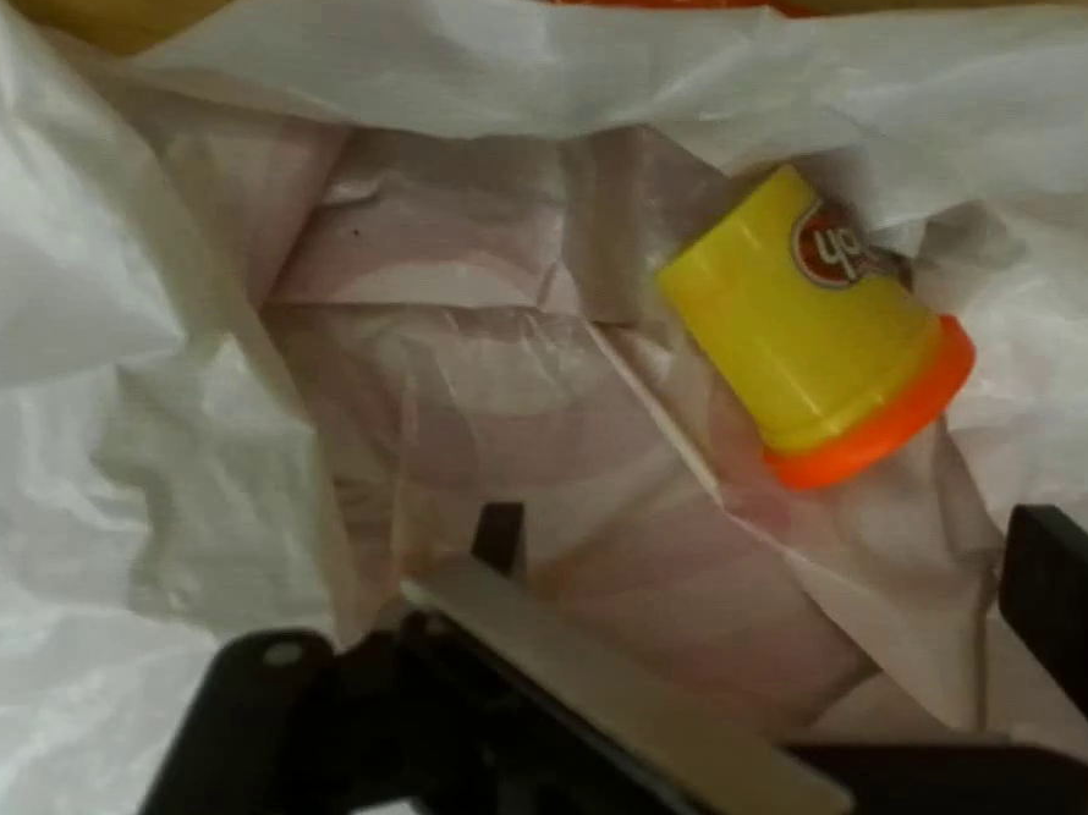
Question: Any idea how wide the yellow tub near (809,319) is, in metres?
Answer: 0.040 m, roughly.

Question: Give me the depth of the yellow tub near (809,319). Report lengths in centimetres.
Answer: The camera is 17.8 cm from the yellow tub near (809,319).

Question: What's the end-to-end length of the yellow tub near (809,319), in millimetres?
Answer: Estimated 57 mm.

